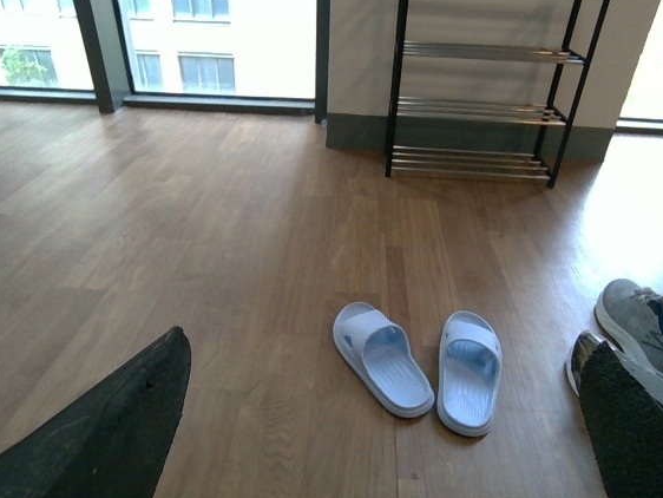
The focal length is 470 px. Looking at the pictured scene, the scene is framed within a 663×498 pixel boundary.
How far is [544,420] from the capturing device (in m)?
0.688

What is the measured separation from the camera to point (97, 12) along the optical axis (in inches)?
70.58

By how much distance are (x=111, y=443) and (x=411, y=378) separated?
690mm

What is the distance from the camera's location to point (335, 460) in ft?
2.050

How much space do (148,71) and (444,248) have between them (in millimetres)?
1679

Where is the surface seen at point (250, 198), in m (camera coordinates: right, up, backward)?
(-0.216, 0.134, -1.260)

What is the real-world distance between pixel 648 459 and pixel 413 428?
2.090 ft

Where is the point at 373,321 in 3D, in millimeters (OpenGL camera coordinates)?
(69, -119, -778)

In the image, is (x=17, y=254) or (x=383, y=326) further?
(x=17, y=254)

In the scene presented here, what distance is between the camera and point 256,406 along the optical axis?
2.280 feet

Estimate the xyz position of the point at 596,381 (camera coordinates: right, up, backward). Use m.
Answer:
(0.052, -0.026, -0.091)

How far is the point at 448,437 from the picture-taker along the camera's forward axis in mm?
662

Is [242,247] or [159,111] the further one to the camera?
[159,111]

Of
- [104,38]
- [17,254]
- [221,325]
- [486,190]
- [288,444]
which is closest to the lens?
[288,444]

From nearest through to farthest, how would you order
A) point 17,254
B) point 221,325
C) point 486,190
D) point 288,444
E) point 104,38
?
point 288,444 < point 221,325 < point 17,254 < point 486,190 < point 104,38

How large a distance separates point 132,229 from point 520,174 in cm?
111.5

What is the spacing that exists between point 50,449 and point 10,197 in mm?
1453

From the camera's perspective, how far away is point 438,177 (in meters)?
1.402

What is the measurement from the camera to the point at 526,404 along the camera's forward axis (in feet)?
2.336

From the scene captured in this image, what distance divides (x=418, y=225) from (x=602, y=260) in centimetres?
41.3

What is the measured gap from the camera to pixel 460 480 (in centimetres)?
60.7

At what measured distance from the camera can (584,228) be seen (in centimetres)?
115.8

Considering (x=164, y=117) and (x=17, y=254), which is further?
(x=164, y=117)
